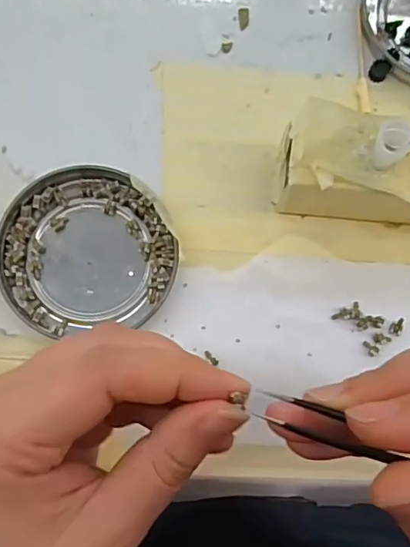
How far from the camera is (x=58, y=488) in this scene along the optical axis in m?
0.156

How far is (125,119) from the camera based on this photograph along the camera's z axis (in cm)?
27.8

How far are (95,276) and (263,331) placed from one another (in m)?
0.081

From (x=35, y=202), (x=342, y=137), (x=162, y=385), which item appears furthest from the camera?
(x=35, y=202)

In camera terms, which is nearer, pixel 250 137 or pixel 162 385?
pixel 162 385

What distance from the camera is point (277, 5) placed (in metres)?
0.292

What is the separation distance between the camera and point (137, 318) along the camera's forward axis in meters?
0.247

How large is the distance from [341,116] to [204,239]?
78mm

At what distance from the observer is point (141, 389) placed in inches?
6.02

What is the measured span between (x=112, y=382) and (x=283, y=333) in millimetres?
116

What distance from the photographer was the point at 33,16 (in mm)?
291

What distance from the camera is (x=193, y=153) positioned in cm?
27.2

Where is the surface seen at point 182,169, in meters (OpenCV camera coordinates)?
(-0.010, -0.047, 0.270)

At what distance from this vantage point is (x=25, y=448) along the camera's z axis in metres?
0.146

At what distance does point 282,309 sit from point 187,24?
5.82 inches

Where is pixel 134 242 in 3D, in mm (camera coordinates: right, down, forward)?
(-32, -13, 259)

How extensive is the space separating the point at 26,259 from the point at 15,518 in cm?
13.4

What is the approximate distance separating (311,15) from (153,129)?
0.319 ft

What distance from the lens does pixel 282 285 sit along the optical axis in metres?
0.253

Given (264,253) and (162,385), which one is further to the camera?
(264,253)

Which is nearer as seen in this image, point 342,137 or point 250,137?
point 342,137

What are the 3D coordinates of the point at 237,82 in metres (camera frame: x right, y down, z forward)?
(0.016, -0.090, 0.282)

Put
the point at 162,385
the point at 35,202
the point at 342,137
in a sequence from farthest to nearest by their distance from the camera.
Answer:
the point at 35,202
the point at 342,137
the point at 162,385
